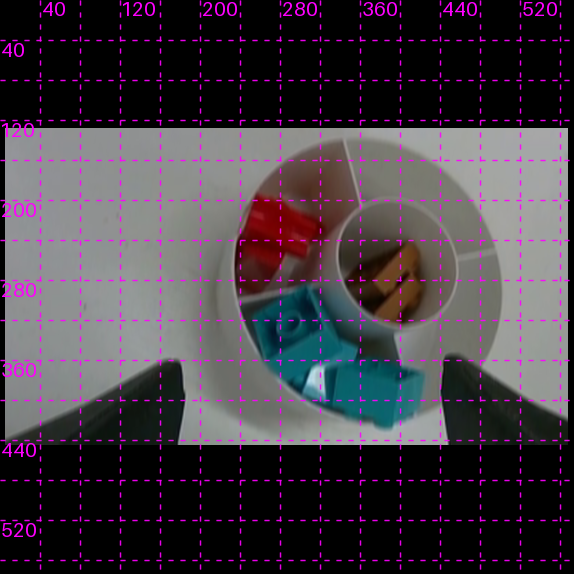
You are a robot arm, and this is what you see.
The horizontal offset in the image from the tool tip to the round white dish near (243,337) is 36 millimetres left.
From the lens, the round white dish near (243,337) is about 257 millimetres away.
